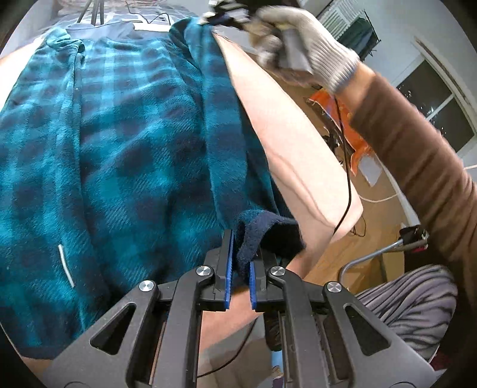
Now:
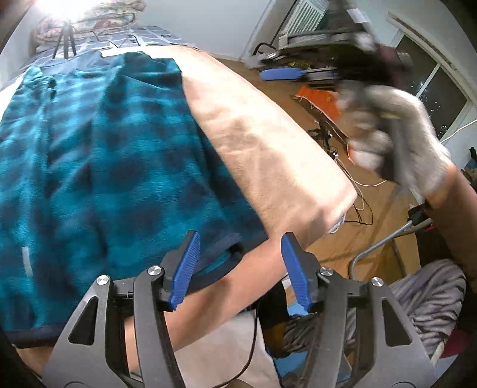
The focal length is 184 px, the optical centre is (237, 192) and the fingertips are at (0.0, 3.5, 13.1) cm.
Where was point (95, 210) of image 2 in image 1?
[148, 202]
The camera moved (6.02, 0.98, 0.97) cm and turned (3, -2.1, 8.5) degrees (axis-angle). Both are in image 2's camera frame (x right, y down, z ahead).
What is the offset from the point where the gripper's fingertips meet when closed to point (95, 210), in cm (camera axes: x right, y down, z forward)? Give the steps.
In image 1: (148, 202)
Lens distortion: too large to triangulate
Estimated depth ≈ 12.7 cm
Right of the camera ≈ -12.6 cm
Down from the camera ≈ 1.6 cm
From the fingertips = (right, down, depth) − fingertips = (-12.6, 1.6, 12.7) − (0.0, 3.5, 13.1) = (-12.6, -1.9, -0.4) cm
Is that point where the fingertips would close? no
